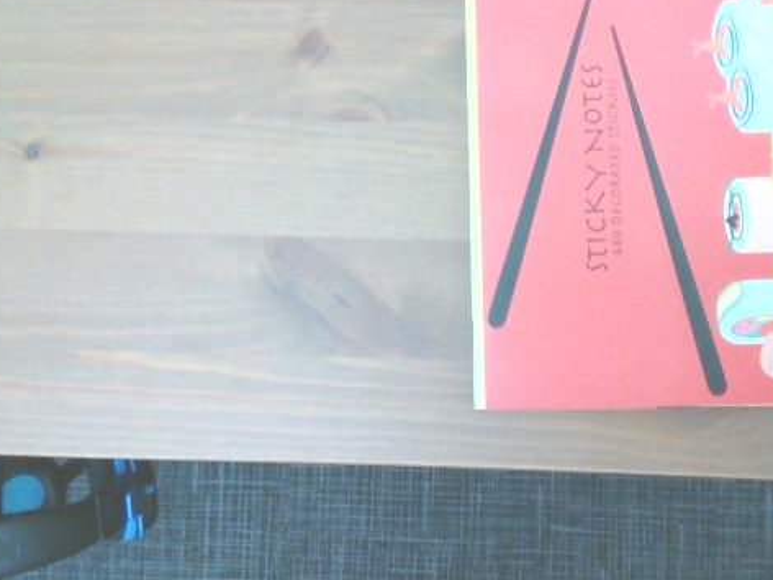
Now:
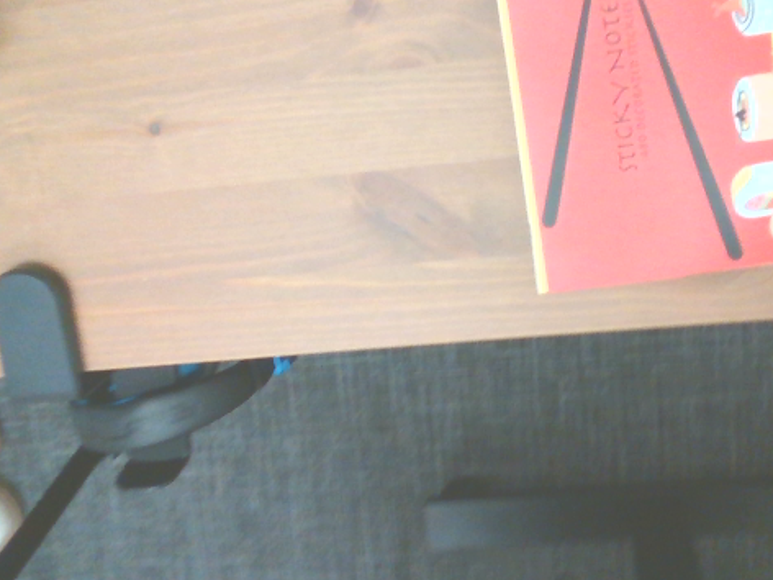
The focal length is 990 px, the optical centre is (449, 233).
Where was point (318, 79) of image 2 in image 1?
[245, 120]
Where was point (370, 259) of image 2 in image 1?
[269, 346]
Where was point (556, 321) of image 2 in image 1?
[488, 454]
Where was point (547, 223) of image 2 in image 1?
[494, 322]
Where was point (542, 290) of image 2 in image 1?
[478, 406]
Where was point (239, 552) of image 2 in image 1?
out of view
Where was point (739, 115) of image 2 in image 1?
[730, 220]
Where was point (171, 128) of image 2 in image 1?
[52, 153]
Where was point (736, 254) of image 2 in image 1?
[718, 388]
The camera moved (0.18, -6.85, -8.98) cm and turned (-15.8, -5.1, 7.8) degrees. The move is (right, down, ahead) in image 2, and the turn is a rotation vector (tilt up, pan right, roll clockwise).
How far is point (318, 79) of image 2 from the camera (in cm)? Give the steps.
In image 1: (245, 120)
Lens distortion: small
Corrected for the turn = (245, 120) rotated by (15.8, 5.1, -7.8) degrees = (292, -143)
Disparity in y = -143 − 79 = -222 px
Pixels from centre = -143 − 233 = -376 px
Depth = (focal length × move down − pixels from centre × move ahead) ÷ disparity = (990 × (-6.85) − (-376) × (-8.98)) ÷ (-222) = (-6781.5 − 3376.48) ÷ (-222) = -10157.98 ÷ (-222) = 45.8 cm
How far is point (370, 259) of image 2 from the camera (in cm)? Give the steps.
In image 1: (269, 346)
Lens distortion: small
Corrected for the turn = (269, 346) rotated by (15.8, 5.1, -7.8) degrees = (357, 89)
Disparity in y = 89 − 259 = -170 px
Pixels from centre = 89 − 233 = -144 px
Depth = (focal length × move down − pixels from centre × move ahead) ÷ disparity = (990 × (-6.85) − (-144) × (-8.98)) ÷ (-170) = (-6781.5 − 1293.12) ÷ (-170) = -8074.62 ÷ (-170) = 47.5 cm
